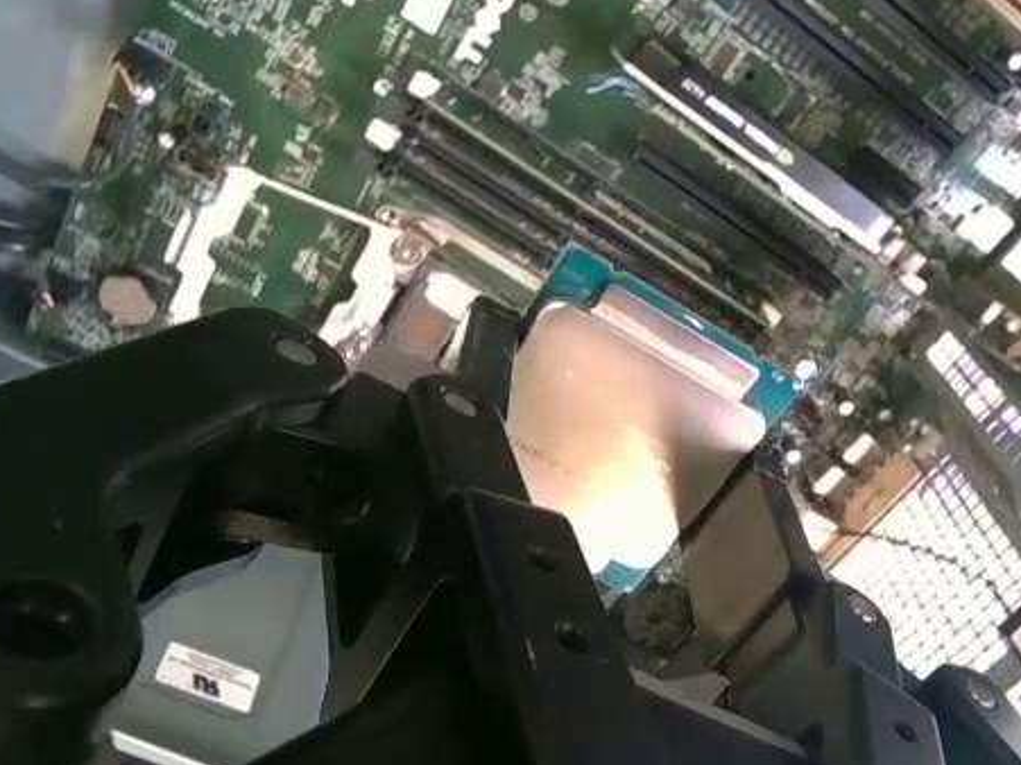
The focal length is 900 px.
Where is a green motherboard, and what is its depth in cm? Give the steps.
Location: (352, 78)
Edges: (101, 126), (1016, 132)
Span in the image = sqrt((1016 - 101)^2 + (132 - 126)^2) = 915 px
Real span ≈ 31.0 cm
Distance = focal length * real span / span in the image = 900 * 31.0 / 915 = 30.5 cm
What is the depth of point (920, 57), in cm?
29.0
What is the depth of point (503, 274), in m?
0.327
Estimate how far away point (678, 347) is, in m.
0.137
